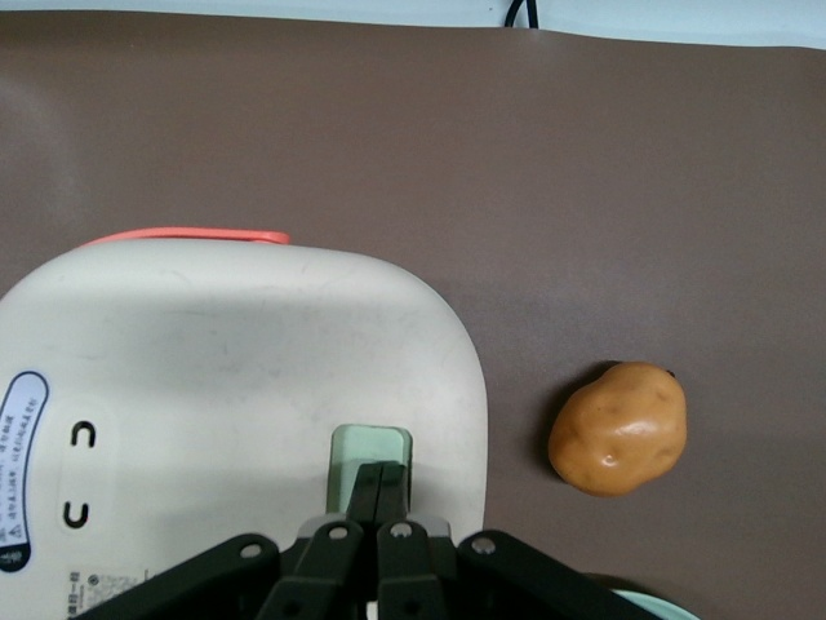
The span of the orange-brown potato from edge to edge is 90 millimetres.
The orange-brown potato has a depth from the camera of 285 millimetres.
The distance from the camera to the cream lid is 159 millimetres.
